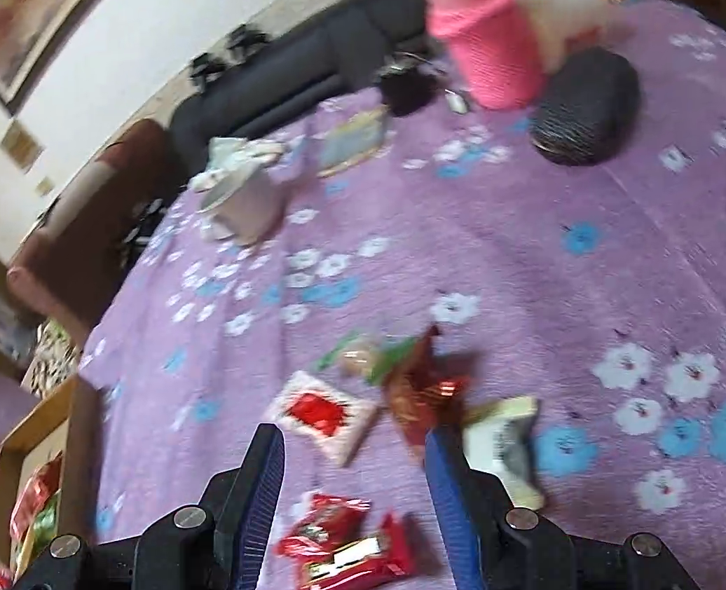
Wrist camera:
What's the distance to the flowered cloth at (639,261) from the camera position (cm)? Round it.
19 centimetres.
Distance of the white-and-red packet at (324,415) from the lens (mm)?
231 millimetres.
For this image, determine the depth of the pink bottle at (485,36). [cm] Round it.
31 centimetres.
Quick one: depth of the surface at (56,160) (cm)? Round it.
194 centimetres.
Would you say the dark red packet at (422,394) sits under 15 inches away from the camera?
Yes.
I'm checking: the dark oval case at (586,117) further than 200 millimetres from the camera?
Yes.
